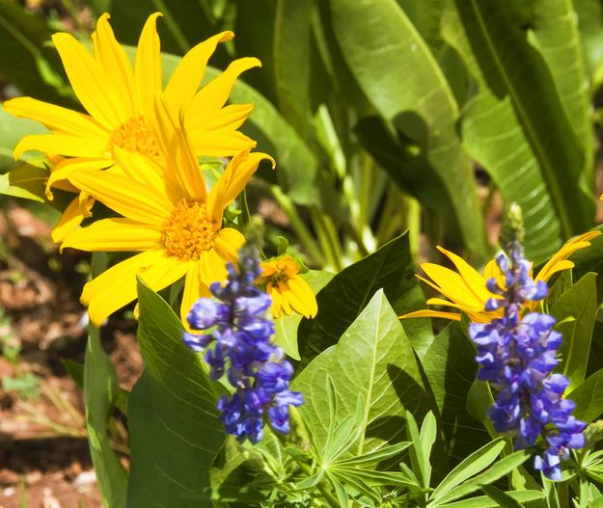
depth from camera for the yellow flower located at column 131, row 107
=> Around 55.1 centimeters.
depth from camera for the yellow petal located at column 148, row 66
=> Around 53.8 centimeters.
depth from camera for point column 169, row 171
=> Around 51.4 centimeters.
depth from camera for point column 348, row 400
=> Around 50.9 centimeters.
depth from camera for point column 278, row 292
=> Around 50.0 centimeters.
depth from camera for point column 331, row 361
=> Around 51.0 centimeters.
